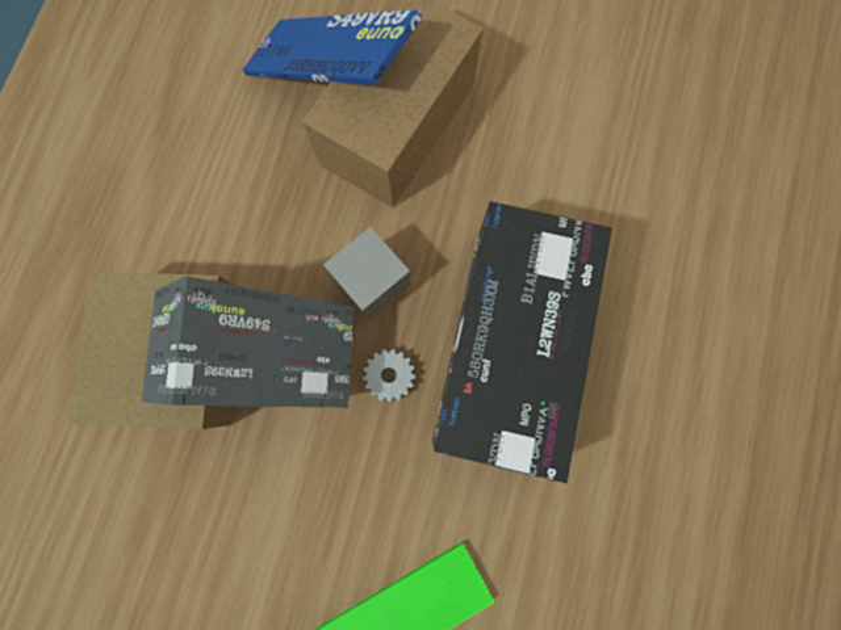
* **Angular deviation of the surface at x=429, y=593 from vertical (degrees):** 90°
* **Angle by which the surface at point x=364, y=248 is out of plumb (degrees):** 90°
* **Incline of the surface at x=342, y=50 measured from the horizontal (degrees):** 33°
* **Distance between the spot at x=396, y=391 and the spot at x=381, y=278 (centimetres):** 6.8 cm
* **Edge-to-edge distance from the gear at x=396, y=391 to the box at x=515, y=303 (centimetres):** 1.8 cm
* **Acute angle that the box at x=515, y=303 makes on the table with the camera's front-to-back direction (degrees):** 14°
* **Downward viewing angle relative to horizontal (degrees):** 80°
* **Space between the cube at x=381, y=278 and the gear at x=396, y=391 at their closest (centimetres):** 2.2 cm
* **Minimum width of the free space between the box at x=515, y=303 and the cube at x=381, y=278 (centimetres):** 3.5 cm
